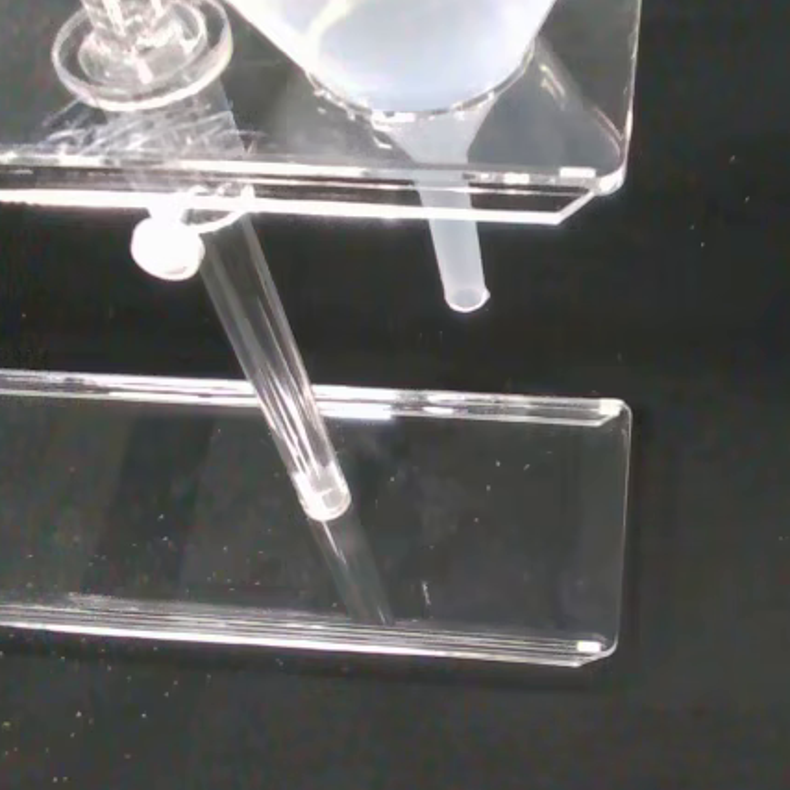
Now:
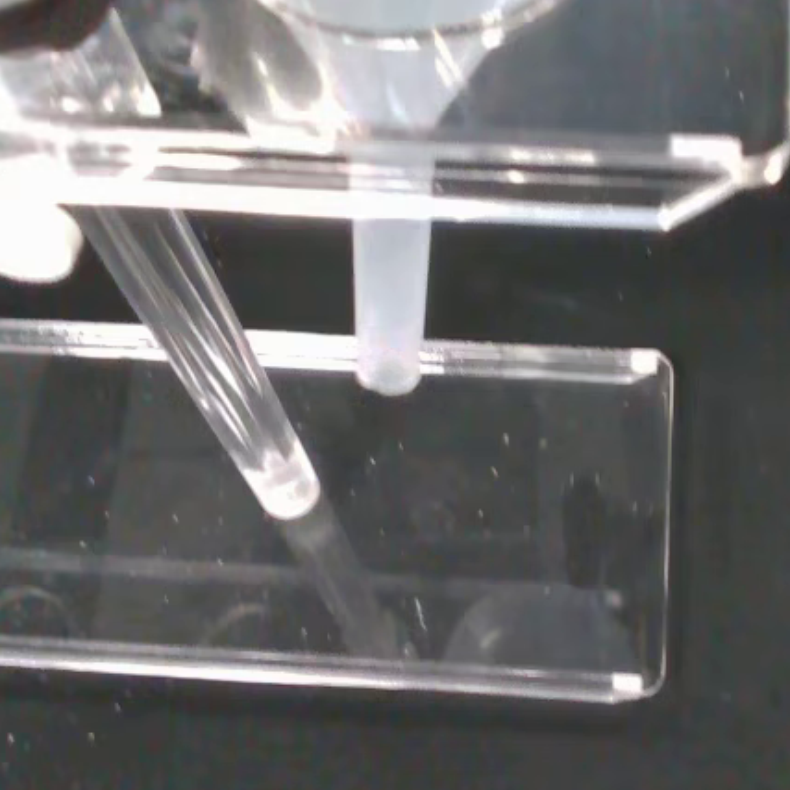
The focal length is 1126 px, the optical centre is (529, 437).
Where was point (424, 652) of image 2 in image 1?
[427, 623]
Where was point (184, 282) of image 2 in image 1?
[260, 312]
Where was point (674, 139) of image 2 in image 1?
[562, 168]
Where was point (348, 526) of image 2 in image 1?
[369, 527]
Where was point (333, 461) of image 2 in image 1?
[364, 480]
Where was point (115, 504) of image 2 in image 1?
[190, 510]
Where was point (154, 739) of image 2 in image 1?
[212, 685]
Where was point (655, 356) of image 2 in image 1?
[619, 403]
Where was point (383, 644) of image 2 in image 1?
[395, 617]
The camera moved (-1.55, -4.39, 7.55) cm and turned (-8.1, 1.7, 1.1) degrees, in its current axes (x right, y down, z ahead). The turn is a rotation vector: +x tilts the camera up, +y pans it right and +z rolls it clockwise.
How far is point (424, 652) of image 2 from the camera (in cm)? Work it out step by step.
Same point in image 1: (427, 623)
Lens distortion: small
Without the rotation = (427, 623) rotated by (8.1, -1.7, -1.1) degrees = (397, 465)
Parallax in y = 465 - 652 = -187 px
Pixels from centre = 465 - 437 = 28 px
Depth = (focal length * move down - pixels from centre * move ahead) / parallax = (1126 * (-4.39) - 28 * 7.55) / (-187) = (-4943.14 - 211.4) / (-187) = -5154.54 / (-187) = 27.6 cm
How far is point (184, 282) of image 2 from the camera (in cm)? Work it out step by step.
Same point in image 1: (260, 312)
Lens distortion: small
Without the rotation = (260, 312) rotated by (8.1, -1.7, -1.1) degrees = (213, 151)
Parallax in y = 151 - 282 = -131 px
Pixels from centre = 151 - 437 = -286 px
Depth = (focal length * move down - pixels from centre * move ahead) / parallax = (1126 * (-4.39) - (-286) * 7.55) / (-131) = (-4943.14 - (-2159.3)) / (-131) = -2783.84 / (-131) = 21.3 cm
